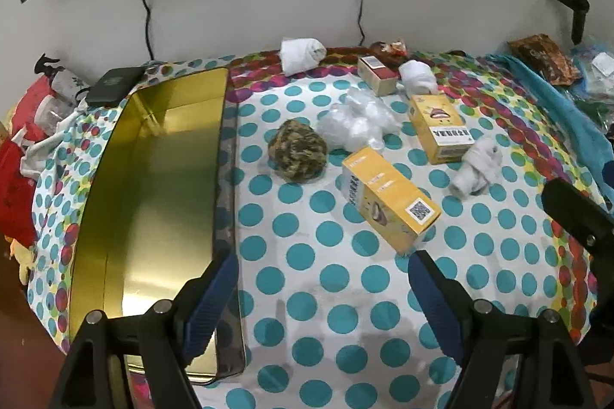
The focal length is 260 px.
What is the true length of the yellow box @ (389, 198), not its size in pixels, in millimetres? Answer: 83 mm
